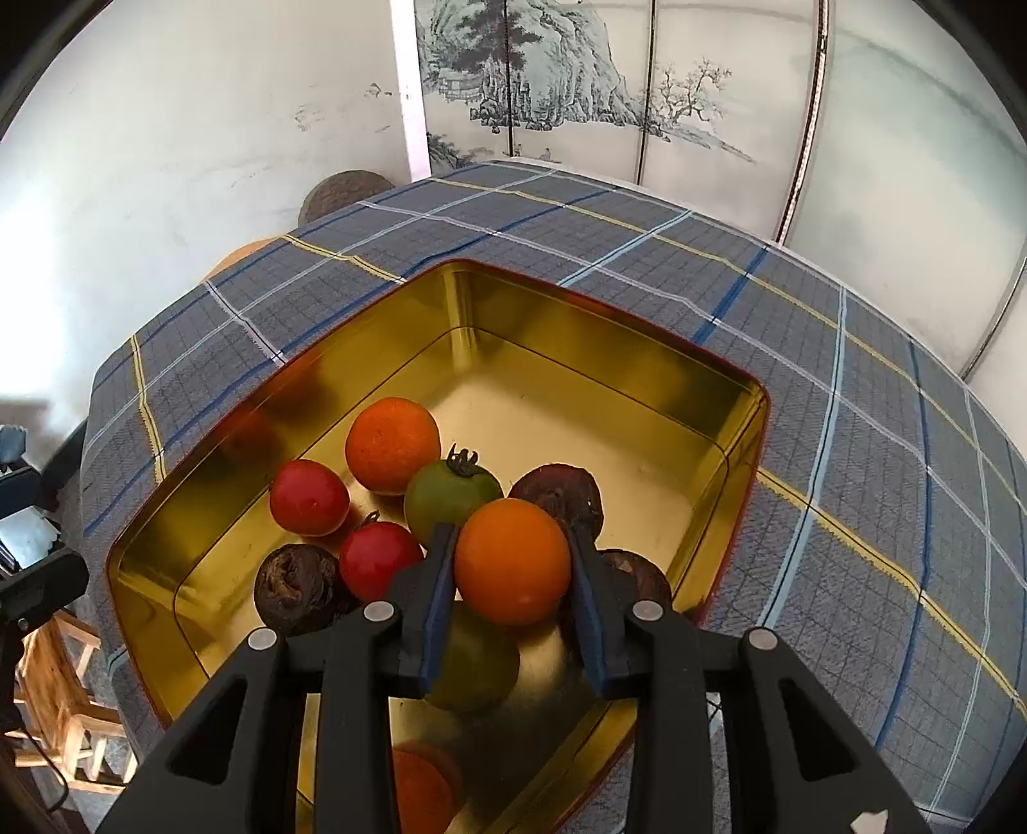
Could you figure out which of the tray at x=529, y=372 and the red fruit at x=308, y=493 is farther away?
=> tray
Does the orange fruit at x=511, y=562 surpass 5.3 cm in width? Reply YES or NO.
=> NO
